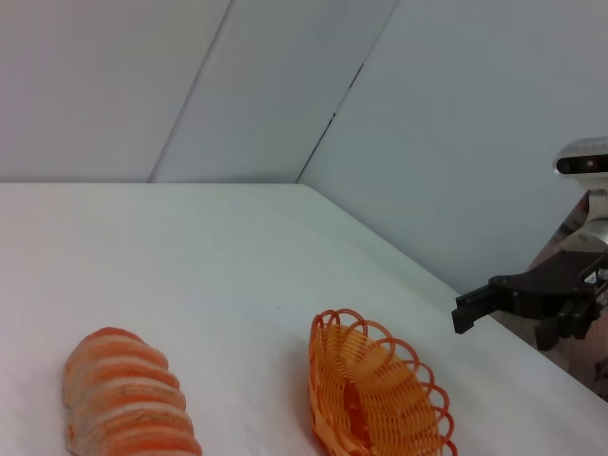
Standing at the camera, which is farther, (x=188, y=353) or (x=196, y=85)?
(x=196, y=85)

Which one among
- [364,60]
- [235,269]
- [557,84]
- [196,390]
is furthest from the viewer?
[364,60]

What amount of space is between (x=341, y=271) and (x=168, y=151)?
0.842ft

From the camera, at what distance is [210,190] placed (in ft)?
2.439

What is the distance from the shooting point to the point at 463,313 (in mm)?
497

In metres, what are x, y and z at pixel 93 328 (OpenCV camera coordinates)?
(-0.140, 0.067, 0.400)

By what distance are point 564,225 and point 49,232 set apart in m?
0.684

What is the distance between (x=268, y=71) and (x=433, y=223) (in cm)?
37.0

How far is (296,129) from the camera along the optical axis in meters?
0.889

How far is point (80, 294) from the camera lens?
1.390ft

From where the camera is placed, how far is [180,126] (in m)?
0.651

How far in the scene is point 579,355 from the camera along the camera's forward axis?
250.7cm

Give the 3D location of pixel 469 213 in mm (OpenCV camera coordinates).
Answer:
(265, -27, 894)

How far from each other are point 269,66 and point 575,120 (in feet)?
1.419

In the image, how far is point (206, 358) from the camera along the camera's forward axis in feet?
1.426

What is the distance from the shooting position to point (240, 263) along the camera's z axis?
601mm

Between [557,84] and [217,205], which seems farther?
[557,84]

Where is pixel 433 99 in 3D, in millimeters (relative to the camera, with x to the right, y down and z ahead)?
(210, -204, 900)

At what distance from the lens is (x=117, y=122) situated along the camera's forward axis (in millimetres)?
568

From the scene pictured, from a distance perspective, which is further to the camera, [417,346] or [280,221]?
[280,221]

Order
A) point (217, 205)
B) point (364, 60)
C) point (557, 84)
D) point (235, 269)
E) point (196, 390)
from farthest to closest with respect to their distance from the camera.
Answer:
1. point (364, 60)
2. point (557, 84)
3. point (217, 205)
4. point (235, 269)
5. point (196, 390)

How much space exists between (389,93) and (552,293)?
55.0 cm

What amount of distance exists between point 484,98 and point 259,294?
1.657ft
